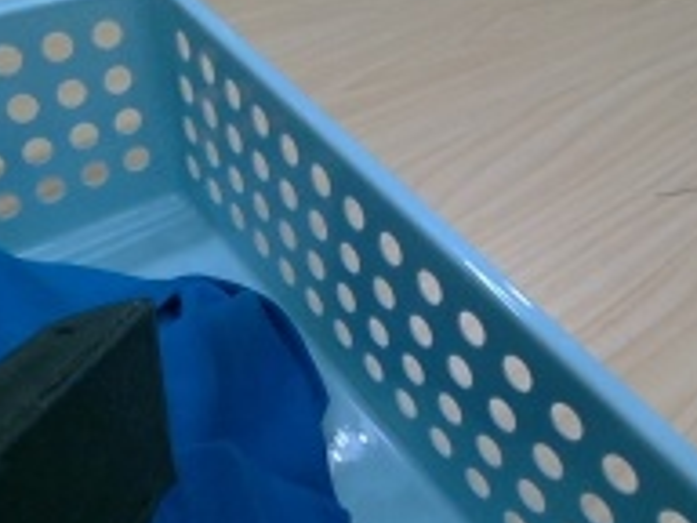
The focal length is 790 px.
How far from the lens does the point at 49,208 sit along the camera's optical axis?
28.0cm

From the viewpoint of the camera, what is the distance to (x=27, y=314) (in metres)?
0.186

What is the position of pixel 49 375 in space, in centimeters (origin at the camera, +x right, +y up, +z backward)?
(-2.8, -1.1, -7.8)

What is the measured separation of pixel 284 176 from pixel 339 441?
79 millimetres

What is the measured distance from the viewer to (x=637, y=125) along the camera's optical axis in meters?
0.351

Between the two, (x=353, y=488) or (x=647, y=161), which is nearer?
(x=353, y=488)

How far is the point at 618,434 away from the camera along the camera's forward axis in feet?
0.482

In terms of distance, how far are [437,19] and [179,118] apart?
182mm

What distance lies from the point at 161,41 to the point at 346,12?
0.169 m

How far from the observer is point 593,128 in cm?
34.9

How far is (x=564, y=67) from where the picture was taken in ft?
1.255

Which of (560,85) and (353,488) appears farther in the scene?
(560,85)

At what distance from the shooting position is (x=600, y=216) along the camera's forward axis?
1.009 ft

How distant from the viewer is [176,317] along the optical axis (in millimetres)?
203

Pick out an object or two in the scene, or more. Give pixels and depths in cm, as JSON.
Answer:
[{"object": "basket wall", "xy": [546, 408], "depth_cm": 16.4}, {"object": "cloth", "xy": [219, 463], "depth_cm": 15.2}]

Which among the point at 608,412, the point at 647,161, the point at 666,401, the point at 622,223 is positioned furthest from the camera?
the point at 647,161

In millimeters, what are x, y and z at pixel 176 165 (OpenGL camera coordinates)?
(-61, 34, -297)

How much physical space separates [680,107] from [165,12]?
240mm
